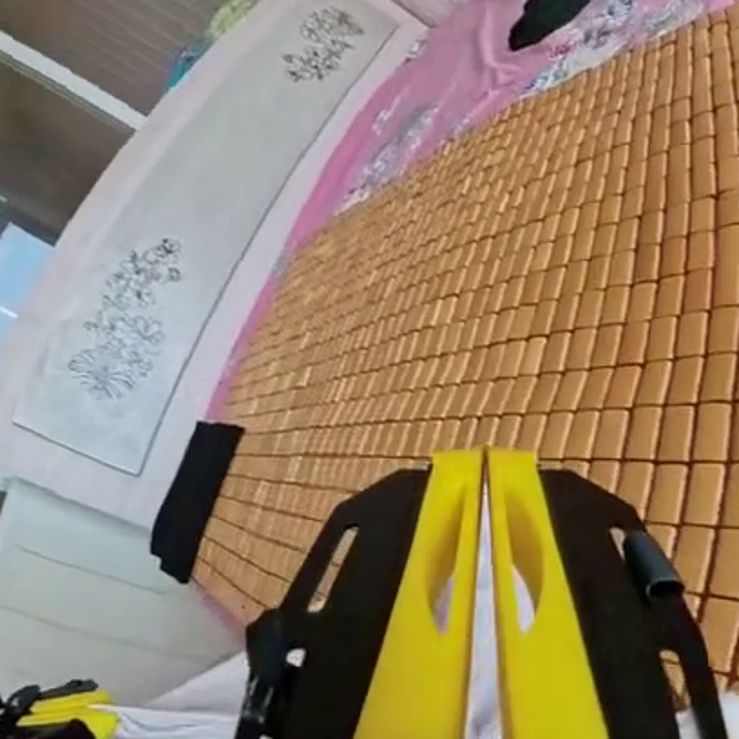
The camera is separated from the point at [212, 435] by forty-six inches.
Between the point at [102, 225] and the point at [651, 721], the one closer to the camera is the point at [651, 721].
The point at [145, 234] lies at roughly fifty-eight inches from the camera.
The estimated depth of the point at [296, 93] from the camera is sixty-eight inches.
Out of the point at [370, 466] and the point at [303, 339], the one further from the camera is the point at [303, 339].
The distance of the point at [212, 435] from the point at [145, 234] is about twenty-seven inches.
